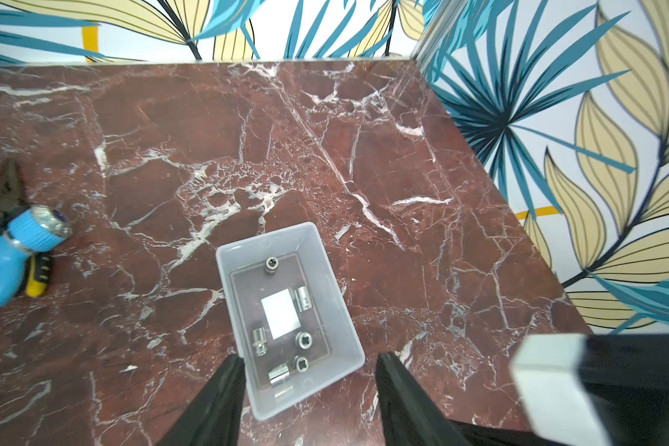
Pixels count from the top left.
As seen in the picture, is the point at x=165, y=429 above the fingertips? No.
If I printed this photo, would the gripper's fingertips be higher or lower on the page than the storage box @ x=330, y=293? In the photo, the gripper's fingertips appear lower than the storage box @ x=330, y=293.
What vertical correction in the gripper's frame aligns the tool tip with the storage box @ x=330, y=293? In the gripper's frame, the vertical correction needed to align with the storage box @ x=330, y=293 is 10.5 cm down.
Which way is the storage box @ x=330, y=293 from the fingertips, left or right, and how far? The left/right gap between the gripper fingers and the storage box @ x=330, y=293 measures 2.3 cm right.
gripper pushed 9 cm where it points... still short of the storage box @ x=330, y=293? Yes.
